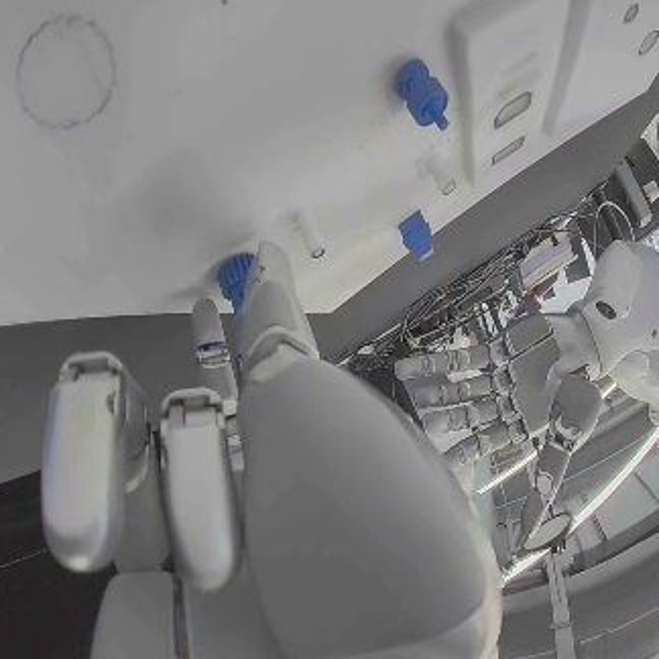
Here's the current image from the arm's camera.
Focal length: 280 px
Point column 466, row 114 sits 105mm from the camera.
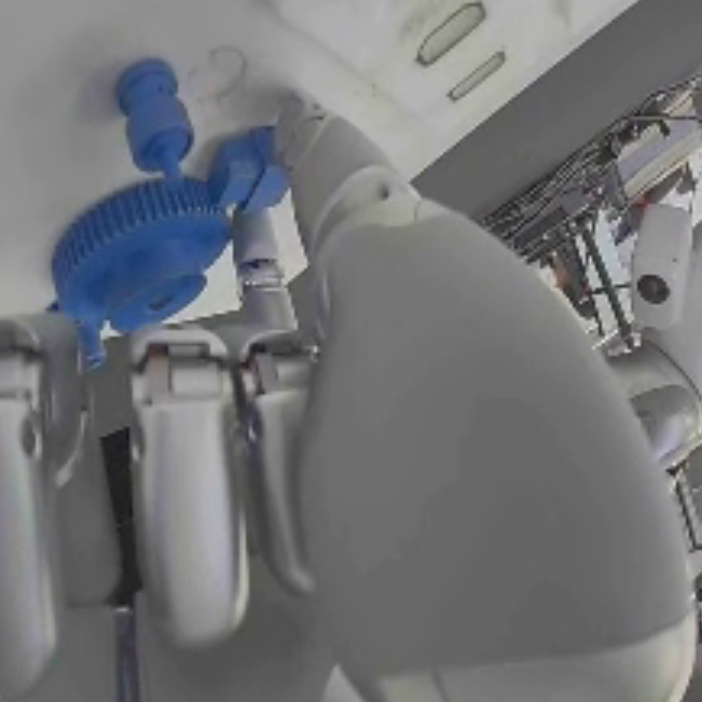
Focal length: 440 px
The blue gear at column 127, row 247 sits 115mm from the camera.
